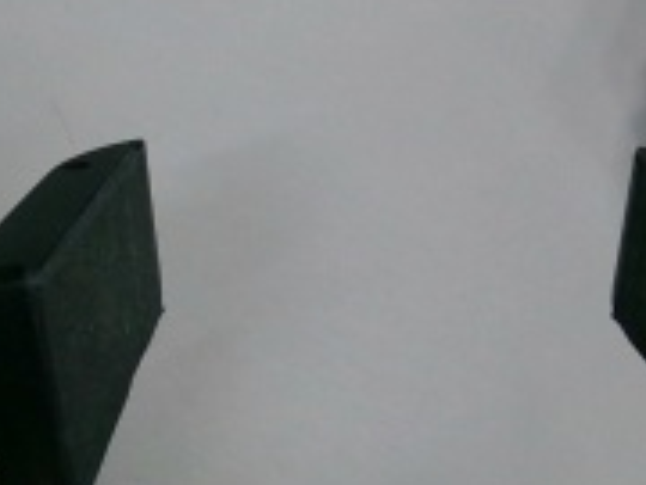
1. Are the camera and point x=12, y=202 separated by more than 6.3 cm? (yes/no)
yes
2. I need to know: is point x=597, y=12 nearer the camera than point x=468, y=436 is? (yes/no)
no
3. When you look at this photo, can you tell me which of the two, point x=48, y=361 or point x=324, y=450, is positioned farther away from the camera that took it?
point x=324, y=450
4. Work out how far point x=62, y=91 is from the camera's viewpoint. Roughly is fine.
17 cm
